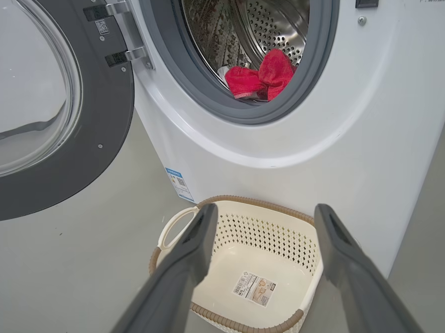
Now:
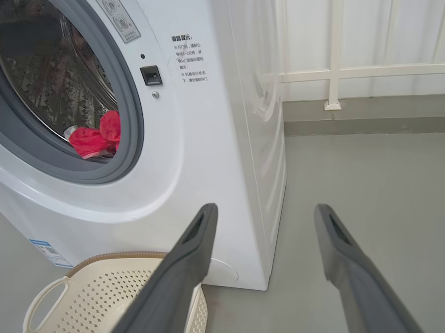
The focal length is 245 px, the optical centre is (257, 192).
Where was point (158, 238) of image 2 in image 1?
[289, 193]
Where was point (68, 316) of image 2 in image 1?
hidden
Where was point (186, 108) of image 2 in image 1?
[405, 38]
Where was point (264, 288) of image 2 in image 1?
[384, 276]
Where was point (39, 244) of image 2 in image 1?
[172, 174]
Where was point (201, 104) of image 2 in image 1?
[429, 34]
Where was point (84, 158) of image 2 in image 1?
[235, 98]
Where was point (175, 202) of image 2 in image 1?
[329, 156]
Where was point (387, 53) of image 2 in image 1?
out of view
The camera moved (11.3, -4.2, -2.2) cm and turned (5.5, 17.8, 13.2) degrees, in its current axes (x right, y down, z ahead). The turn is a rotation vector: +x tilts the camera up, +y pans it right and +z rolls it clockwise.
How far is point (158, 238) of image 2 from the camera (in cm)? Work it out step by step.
In image 1: (289, 193)
Lens distortion: small
Without the rotation = (289, 193) rotated by (-5.5, -17.8, -13.2) degrees = (215, 218)
Shift in x = 215 - 158 = 57 px
Pixels from centre = 215 - 257 = -42 px
Depth = (focal length · move right - pixels from centre · move ahead) / shift = (245 · 11.3 - (-42) · (-2.2)) / 57 = (2768.5 - 92.4) / 57 = 2676.1 / 57 = 46.9 cm
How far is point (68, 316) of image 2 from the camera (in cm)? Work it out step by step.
In image 1: hidden, so can't triangulate
Depth by eye ≈ 47.3 cm
